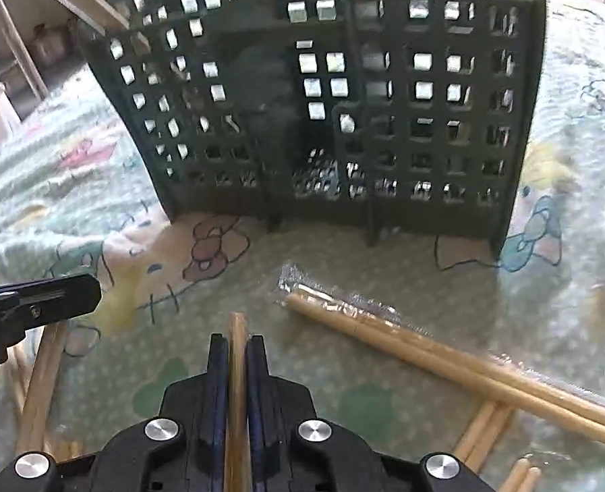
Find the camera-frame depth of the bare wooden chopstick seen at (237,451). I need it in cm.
Its depth is about 10.3 centimetres.
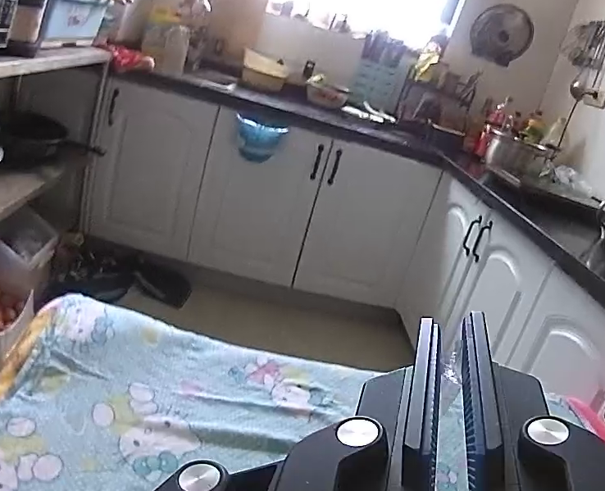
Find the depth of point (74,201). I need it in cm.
Its depth is about 168.6 centimetres.
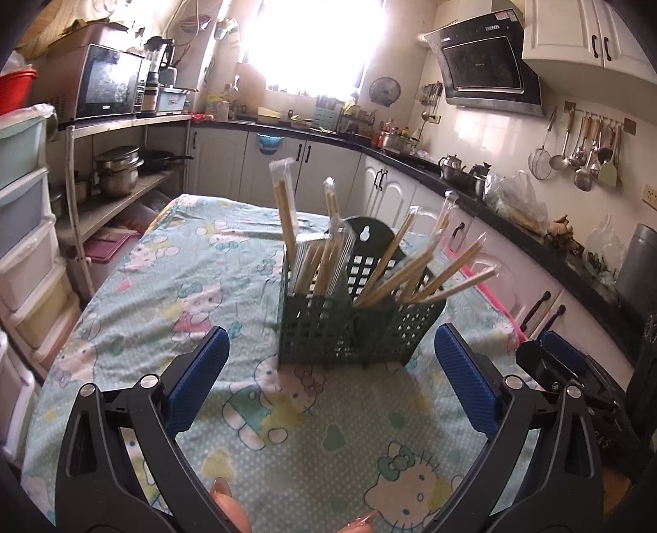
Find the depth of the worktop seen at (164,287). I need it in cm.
Its depth is about 31.1 centimetres.
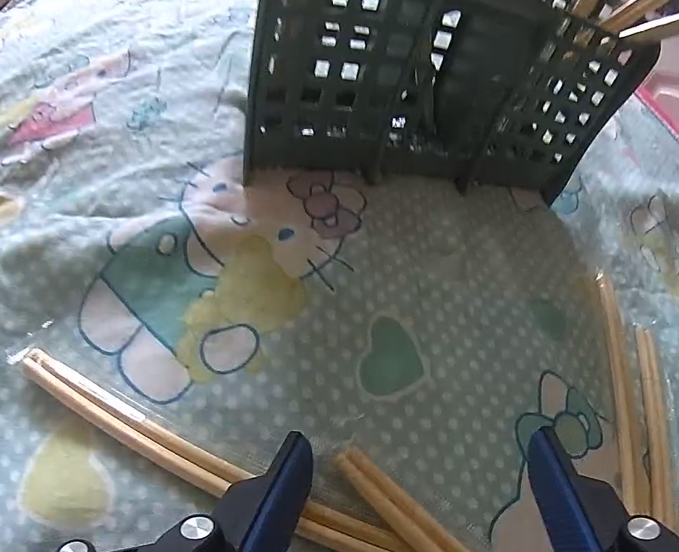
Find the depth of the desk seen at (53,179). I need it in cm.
Its depth is about 17.3 centimetres.
